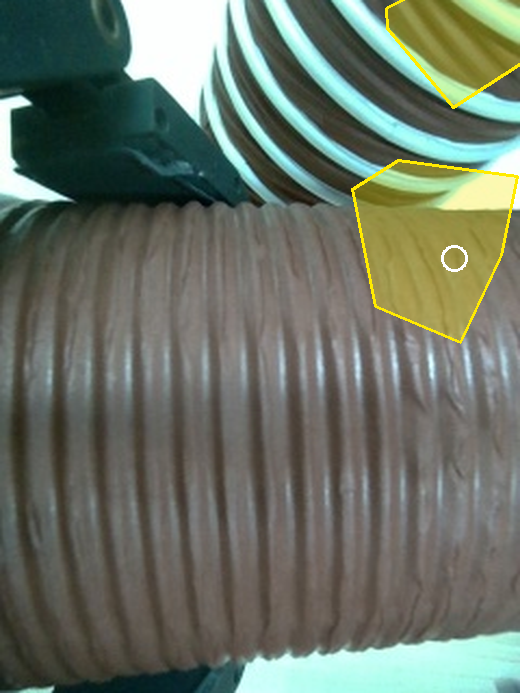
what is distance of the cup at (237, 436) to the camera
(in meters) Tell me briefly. Close to 0.055 meters.
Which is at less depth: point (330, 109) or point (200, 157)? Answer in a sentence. Pretty sure it's point (200, 157).
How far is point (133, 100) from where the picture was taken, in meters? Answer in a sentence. I'd say 0.064 meters.
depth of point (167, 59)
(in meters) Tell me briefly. 0.192 meters from the camera.
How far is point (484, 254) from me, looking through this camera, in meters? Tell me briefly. Maybe 0.066 meters.
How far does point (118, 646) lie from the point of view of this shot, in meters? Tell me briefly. Estimated at 0.058 meters.
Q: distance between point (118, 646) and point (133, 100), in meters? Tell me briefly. About 0.072 meters.
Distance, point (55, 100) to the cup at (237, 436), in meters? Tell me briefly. ~0.053 meters
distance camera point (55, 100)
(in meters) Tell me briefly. Maybe 0.067 meters.
